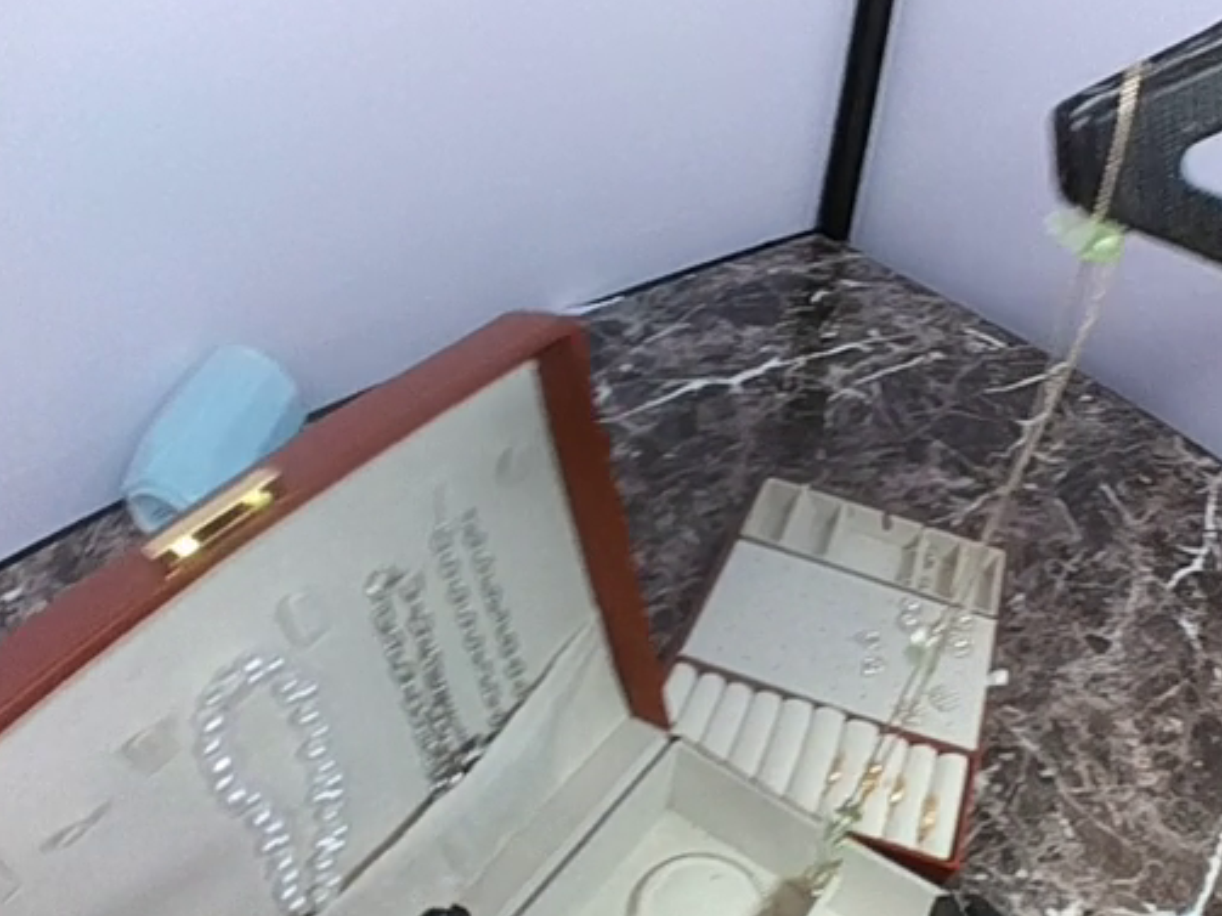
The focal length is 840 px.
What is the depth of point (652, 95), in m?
0.627
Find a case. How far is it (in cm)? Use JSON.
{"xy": [834, 586], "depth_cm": 43.5}
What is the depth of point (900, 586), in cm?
43.8
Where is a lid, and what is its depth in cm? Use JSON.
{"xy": [176, 766], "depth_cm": 16.6}
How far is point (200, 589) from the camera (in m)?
0.164
